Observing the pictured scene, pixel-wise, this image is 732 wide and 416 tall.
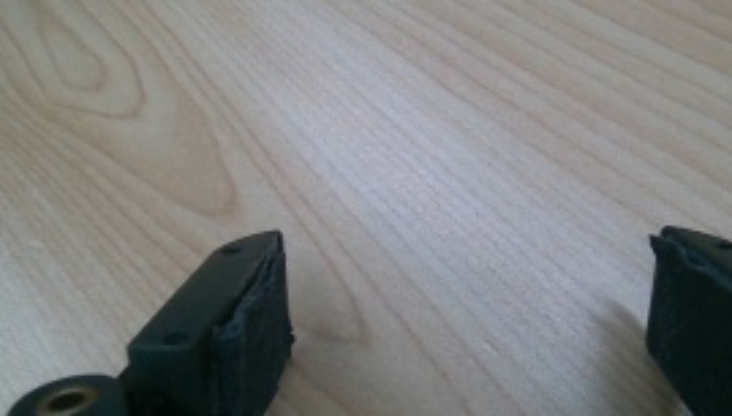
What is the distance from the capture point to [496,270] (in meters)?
0.112

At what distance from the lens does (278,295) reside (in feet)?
0.285

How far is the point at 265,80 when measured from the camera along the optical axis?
14.3 cm

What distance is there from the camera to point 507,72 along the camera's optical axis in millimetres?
139

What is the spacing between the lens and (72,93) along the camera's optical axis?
0.145 m

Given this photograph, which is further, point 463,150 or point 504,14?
point 504,14

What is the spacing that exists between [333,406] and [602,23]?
114 millimetres

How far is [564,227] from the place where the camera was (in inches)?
4.55

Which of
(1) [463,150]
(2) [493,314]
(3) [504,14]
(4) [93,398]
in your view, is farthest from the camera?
(3) [504,14]

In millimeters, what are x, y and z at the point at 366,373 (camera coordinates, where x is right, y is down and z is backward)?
(0, 29, -103)

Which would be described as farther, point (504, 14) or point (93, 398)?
point (504, 14)

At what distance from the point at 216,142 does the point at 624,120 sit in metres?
0.091

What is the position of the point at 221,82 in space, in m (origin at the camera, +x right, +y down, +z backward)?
(-0.033, -0.029, -0.144)

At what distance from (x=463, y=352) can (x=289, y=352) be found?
31mm

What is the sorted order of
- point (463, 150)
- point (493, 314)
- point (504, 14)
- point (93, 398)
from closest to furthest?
point (93, 398)
point (493, 314)
point (463, 150)
point (504, 14)

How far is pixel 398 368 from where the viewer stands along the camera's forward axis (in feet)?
0.339

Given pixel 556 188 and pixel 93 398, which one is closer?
pixel 93 398

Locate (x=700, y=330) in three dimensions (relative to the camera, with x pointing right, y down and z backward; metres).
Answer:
(0.044, 0.016, -0.073)

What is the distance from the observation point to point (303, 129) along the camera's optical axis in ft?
0.440

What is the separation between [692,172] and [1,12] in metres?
0.174

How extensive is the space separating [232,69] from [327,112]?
0.027 m

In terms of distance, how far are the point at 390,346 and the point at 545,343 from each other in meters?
0.028

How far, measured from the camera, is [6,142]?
0.138 meters
